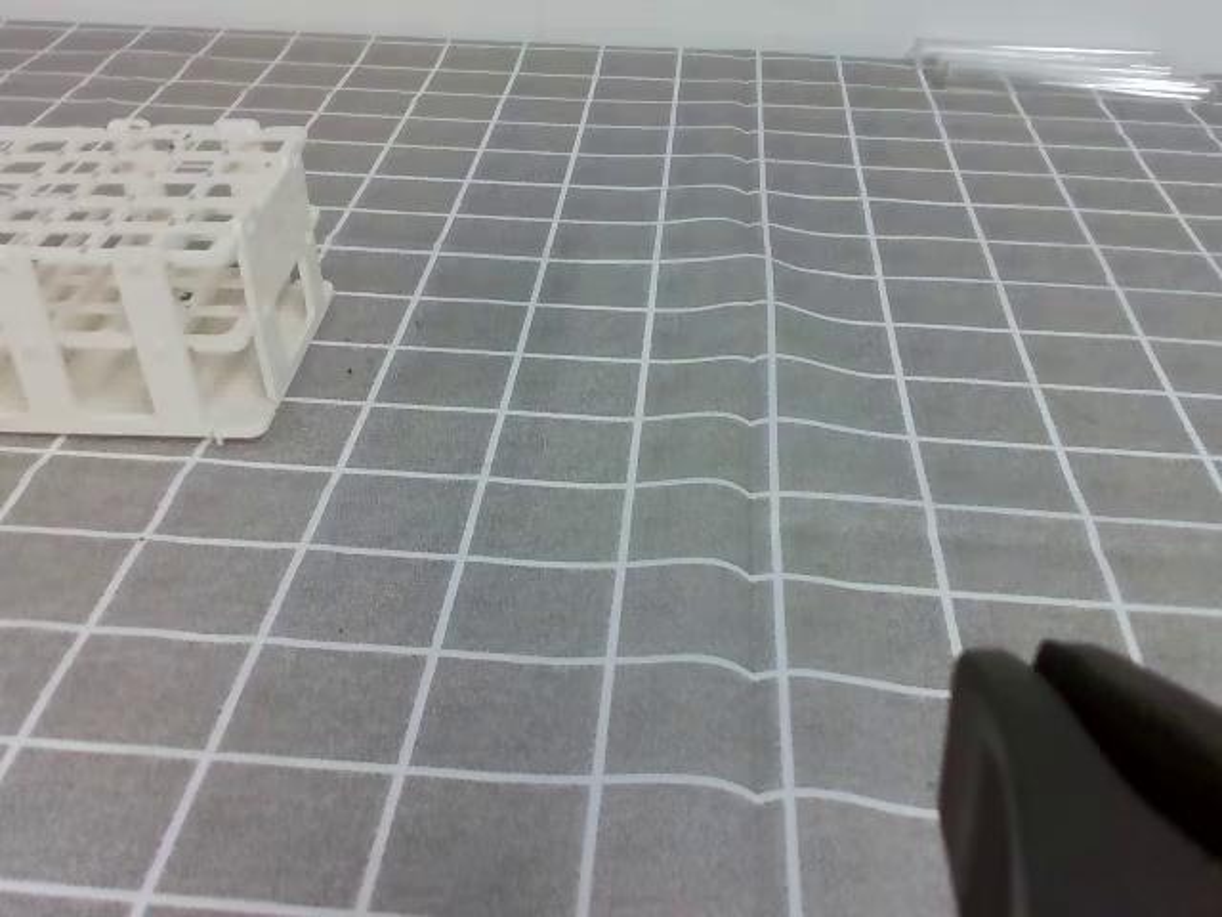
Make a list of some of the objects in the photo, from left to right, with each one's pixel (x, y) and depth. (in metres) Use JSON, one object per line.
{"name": "clear plastic object", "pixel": [161, 279], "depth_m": 0.347}
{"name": "clear plastic object", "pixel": [1133, 73], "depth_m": 0.673}

